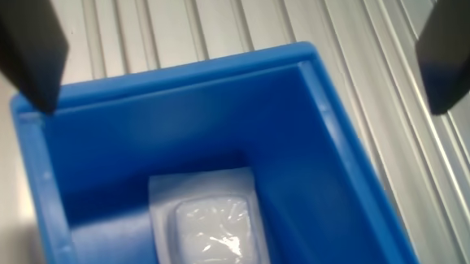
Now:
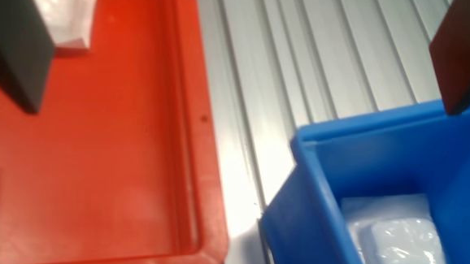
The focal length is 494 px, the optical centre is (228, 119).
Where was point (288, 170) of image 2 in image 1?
hidden
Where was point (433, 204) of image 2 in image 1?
[259, 178]
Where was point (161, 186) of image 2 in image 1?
out of view
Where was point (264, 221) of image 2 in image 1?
hidden
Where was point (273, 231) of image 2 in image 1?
hidden
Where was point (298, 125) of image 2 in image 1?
hidden
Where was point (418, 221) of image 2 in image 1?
[229, 200]
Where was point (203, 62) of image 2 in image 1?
out of view
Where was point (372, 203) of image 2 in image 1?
[186, 180]
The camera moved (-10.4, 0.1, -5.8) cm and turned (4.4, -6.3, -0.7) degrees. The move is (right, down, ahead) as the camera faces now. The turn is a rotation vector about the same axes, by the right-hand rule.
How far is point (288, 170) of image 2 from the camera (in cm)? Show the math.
Same point in image 1: hidden, so can't triangulate
Depth by eye: about 40.1 cm
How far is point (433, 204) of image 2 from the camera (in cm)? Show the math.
Same point in image 1: (259, 178)
Lens distortion: small
Corrected for the turn = (259, 178) rotated by (-4.4, 6.3, 0.7) degrees = (314, 219)
Disparity in x = 314 - 433 = -119 px
Pixels from centre = 314 - 228 = 86 px
Depth = (focal length * move right - pixels from centre * move ahead) / disparity = (494 * (-10.4) - 86 * (-5.8)) / (-119) = (-5137.6 - (-498.8)) / (-119) = -4638.8 / (-119) = 39.0 cm
